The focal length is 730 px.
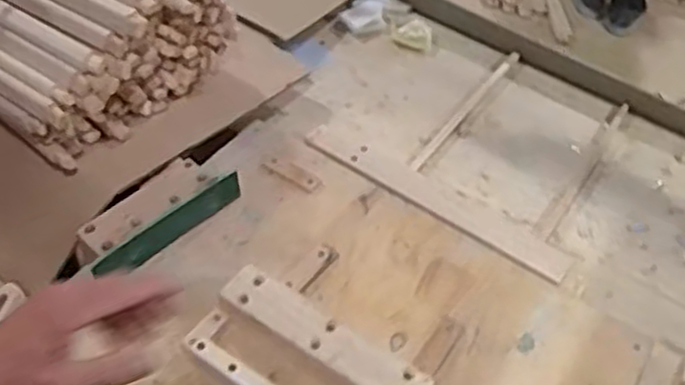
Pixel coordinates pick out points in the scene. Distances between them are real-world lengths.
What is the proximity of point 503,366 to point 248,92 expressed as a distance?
1.660 ft

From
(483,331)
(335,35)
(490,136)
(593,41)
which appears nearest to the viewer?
(483,331)

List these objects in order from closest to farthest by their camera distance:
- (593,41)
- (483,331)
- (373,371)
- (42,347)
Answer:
1. (42,347)
2. (373,371)
3. (483,331)
4. (593,41)

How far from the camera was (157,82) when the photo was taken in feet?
3.13

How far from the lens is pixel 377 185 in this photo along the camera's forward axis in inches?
39.55

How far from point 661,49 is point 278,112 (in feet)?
5.69

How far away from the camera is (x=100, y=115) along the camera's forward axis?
36.04 inches

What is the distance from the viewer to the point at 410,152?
1.07 m

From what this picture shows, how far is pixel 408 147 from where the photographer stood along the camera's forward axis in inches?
42.72

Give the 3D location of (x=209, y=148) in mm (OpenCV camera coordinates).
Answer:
(-180, -59, 994)

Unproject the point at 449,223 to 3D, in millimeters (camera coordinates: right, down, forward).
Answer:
(143, 42, 984)

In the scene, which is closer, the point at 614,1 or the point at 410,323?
the point at 410,323

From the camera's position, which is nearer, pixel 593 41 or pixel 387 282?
pixel 387 282

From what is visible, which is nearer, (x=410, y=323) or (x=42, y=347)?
(x=42, y=347)

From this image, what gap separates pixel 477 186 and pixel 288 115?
0.992ft

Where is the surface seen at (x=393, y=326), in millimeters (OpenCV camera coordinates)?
(60, 158, 864)

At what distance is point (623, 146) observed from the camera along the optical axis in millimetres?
1129

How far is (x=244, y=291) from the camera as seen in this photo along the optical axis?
826 millimetres

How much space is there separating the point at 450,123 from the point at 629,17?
62.74 inches

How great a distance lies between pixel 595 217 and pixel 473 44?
381mm

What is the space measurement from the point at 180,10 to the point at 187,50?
0.290 feet

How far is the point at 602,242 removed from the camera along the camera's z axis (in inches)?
39.49

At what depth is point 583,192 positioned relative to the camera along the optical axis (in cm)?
106.2
